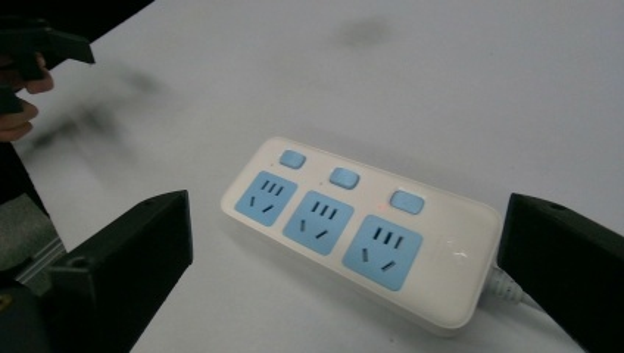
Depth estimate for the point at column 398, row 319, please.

17.8 cm or so.

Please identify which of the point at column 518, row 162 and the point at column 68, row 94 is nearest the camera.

That's the point at column 518, row 162.

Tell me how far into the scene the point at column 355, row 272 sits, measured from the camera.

The depth is 16.8 cm.

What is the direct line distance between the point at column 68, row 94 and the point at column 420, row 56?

Looks like 46.4 cm.

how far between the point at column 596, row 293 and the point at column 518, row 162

They're about 16.5 cm apart.

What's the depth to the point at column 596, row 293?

About 6.4 cm from the camera.

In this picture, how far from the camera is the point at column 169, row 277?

Approximately 8.2 cm.

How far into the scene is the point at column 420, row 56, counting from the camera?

Approximately 28.4 cm.

